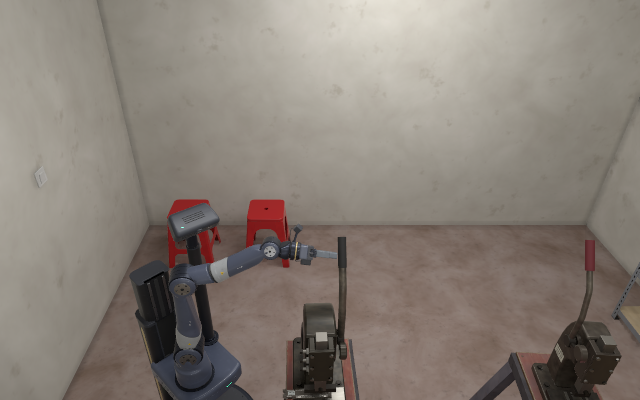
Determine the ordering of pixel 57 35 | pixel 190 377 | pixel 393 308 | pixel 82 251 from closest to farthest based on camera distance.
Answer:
pixel 190 377, pixel 57 35, pixel 82 251, pixel 393 308

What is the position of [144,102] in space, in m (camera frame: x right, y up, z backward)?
(-1.335, 0.742, -3.400)

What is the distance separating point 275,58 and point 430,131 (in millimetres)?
1346

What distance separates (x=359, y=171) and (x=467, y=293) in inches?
50.78

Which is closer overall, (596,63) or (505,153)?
(596,63)

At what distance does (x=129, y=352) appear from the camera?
2870 millimetres

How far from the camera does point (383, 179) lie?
12.540ft

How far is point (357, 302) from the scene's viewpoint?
327.2 cm

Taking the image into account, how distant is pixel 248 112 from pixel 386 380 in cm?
215.2

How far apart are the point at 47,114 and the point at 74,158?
1.167 feet

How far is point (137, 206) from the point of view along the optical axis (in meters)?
3.74

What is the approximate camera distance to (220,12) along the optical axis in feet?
10.06

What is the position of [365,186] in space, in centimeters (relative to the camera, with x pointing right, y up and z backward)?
(39.3, 11.6, -385.6)

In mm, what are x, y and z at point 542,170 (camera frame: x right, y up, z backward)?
(1898, 252, -3812)

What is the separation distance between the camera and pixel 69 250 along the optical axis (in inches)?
105.00

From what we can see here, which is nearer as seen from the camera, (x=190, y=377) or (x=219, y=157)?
(x=190, y=377)

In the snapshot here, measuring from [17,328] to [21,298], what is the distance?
143 millimetres

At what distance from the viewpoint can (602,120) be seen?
357.4cm

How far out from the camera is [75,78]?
273.4 centimetres

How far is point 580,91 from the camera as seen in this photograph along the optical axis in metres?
3.44

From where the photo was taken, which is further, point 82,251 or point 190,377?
point 82,251

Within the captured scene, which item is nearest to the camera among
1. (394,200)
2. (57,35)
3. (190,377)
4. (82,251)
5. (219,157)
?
(190,377)

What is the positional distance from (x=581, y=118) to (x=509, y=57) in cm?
84.4
